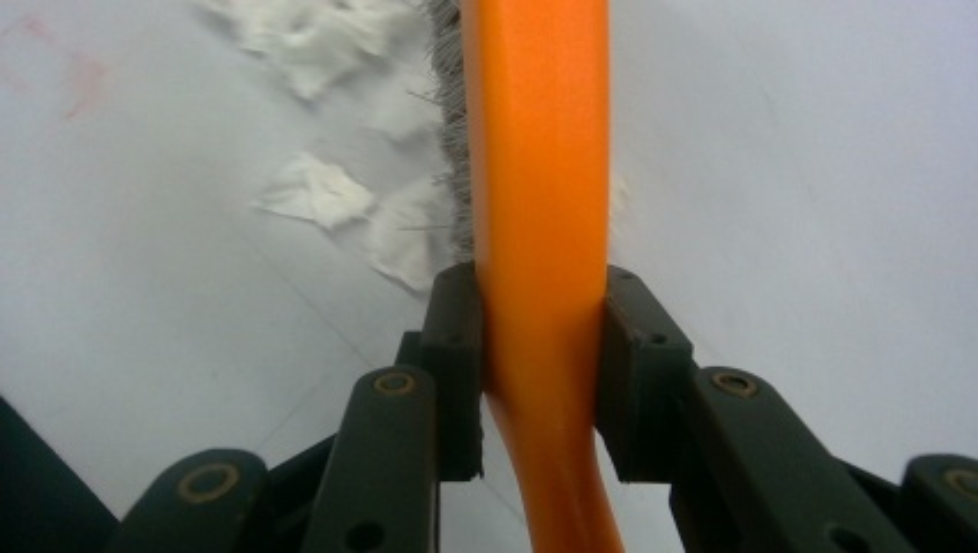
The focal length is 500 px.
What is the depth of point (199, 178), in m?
0.194
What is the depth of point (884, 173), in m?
0.186
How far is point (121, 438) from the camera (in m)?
0.189
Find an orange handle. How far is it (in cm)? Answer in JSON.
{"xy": [533, 40], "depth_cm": 7.8}
